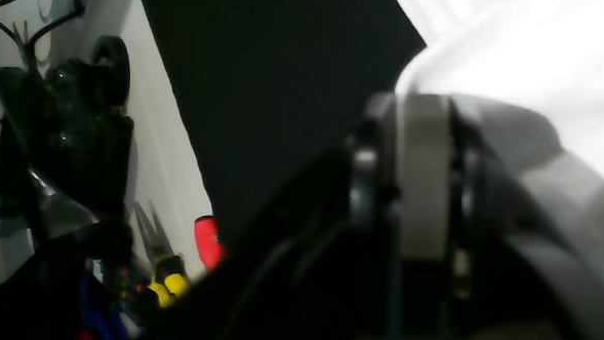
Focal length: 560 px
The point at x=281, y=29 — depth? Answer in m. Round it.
0.33 m
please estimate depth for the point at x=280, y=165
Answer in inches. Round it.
14 in
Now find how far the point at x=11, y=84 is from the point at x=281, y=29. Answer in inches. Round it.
16 in
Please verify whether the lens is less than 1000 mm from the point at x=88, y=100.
yes
